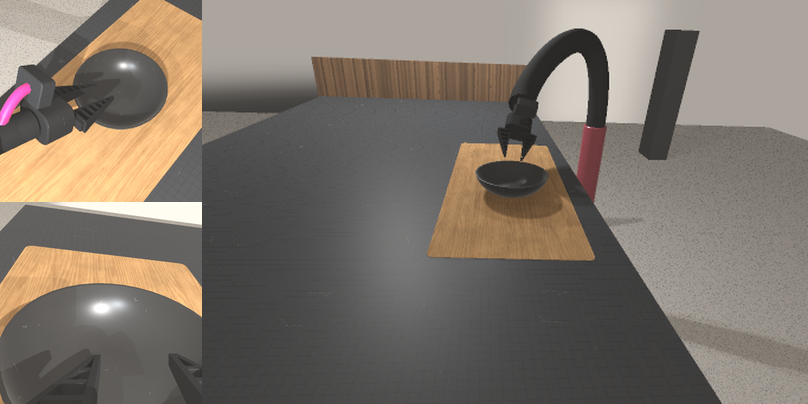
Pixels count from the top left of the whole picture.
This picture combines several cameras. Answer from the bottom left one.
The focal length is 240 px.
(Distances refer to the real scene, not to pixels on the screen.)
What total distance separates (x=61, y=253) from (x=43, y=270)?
0.069 metres

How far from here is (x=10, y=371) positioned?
15.1 cm

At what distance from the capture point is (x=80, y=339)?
0.718 ft

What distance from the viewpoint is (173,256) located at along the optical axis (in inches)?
18.13

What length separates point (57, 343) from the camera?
0.205 m

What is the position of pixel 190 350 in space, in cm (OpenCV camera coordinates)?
(7.8, 4.2, 20.4)

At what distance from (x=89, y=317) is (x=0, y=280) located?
14.3 cm

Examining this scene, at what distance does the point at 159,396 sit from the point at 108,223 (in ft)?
1.628

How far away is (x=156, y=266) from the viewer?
0.406 metres

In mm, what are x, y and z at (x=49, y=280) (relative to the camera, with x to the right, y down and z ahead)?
(-68, -30, 318)

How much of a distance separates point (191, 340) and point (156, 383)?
0.167 ft

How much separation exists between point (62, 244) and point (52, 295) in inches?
9.69

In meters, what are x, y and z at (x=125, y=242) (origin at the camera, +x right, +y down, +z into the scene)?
(0.050, -0.126, 0.489)

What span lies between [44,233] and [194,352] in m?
0.379

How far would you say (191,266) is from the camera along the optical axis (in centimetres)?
42.9

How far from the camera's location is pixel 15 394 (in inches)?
5.47

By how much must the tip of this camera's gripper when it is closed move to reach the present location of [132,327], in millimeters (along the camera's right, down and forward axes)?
(13, -5, 110)

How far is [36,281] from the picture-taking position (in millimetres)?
312

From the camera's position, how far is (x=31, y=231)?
469 millimetres
